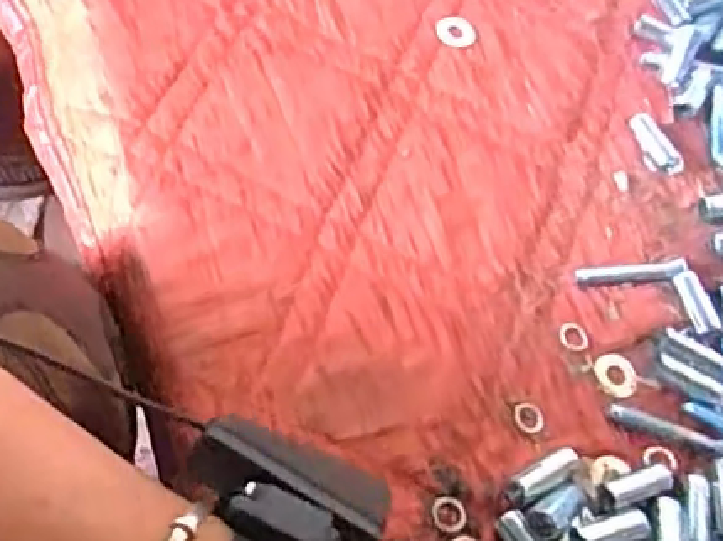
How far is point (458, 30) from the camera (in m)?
0.532
